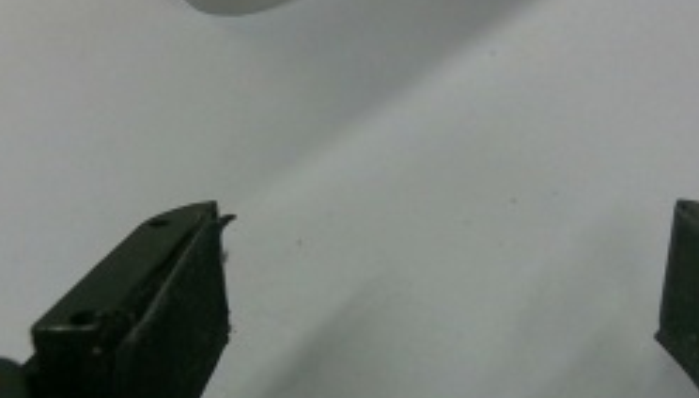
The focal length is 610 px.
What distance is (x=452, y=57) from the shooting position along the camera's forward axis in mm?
159

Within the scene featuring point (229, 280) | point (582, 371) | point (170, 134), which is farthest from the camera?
point (170, 134)

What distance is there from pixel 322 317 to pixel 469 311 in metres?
0.030

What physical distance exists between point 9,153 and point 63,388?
0.121 m

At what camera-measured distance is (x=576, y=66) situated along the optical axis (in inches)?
5.95

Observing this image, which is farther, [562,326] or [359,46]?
[359,46]

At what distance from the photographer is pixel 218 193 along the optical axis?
0.483 ft

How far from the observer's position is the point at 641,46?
15.2cm

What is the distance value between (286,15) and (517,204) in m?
0.090

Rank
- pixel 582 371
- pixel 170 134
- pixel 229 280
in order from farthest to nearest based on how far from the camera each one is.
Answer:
pixel 170 134 → pixel 229 280 → pixel 582 371

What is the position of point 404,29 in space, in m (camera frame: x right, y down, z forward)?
(0.015, -0.047, 0.168)

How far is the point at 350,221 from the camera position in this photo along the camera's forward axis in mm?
137

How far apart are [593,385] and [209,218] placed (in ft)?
0.243

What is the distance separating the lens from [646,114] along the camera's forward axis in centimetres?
14.0

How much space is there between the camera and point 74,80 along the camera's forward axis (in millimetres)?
177

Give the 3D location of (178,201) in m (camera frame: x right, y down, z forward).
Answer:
(-0.040, 0.001, 0.148)

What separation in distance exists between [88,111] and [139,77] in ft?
0.053

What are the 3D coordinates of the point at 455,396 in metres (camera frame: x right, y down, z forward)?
(0.020, 0.036, 0.112)

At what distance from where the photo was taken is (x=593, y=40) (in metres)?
0.155

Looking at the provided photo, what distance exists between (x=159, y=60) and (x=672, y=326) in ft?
0.478

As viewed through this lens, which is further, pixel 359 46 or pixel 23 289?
pixel 359 46

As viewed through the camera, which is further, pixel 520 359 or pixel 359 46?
pixel 359 46

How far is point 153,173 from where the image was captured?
0.154 meters
